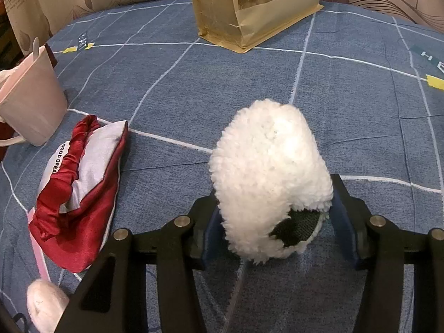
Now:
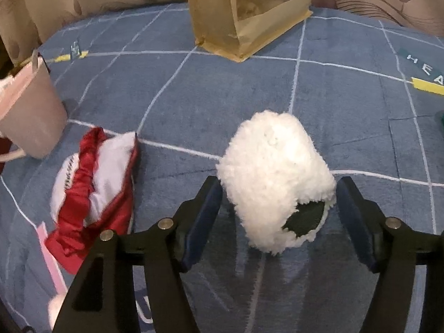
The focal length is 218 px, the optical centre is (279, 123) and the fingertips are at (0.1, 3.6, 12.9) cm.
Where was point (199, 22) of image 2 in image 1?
[201, 13]
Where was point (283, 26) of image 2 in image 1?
[290, 18]
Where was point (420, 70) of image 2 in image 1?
[435, 68]
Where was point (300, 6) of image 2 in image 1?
out of view
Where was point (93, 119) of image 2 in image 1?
[91, 108]
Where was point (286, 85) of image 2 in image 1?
[288, 77]
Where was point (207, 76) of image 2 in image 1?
[206, 68]
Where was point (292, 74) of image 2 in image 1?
[296, 67]
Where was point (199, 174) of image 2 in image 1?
[186, 167]
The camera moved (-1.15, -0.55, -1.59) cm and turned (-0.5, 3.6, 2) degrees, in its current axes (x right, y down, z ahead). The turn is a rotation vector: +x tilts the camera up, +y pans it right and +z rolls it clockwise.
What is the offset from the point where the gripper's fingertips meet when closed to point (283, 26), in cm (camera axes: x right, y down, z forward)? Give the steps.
Same point in image 1: (290, 18)
Lens distortion: large, but it mostly cancels out here
Corrected for the turn = (290, 18) rotated by (0.5, -3.6, -2) degrees = (273, 16)
Shift in x = 273 − 283 = -10 px
Pixels from centre = 273 − 279 = -6 px
Depth = (focal length × move right − pixels from centre × move ahead) / shift = (218 × (-1.15) − (-6) × (-1.59)) / (-10) = (-250.7 − 9.54) / (-10) = -260.24 / (-10) = 26.0 cm
Right of the camera ≈ 0.5 cm
Down from the camera ≈ -12.6 cm
Offset = (right, down, depth) − fingertips = (0.5, -12.6, 26.0) − (0.1, 3.6, 12.9) = (0.4, -16.2, 13.1) cm
If I closed now, would that point be between the fingertips? no
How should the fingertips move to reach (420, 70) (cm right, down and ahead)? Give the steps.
Same point in image 1: (435, 68)
Lens distortion: too large to triangulate
Estimated depth ≈ 23.2 cm
Right of the camera ≈ 18.2 cm
Down from the camera ≈ -6.8 cm
Offset = (right, down, depth) − fingertips = (18.2, -6.8, 23.2) − (0.1, 3.6, 12.9) = (18.1, -10.4, 10.3) cm
If I closed now, would that point be between the fingertips? no
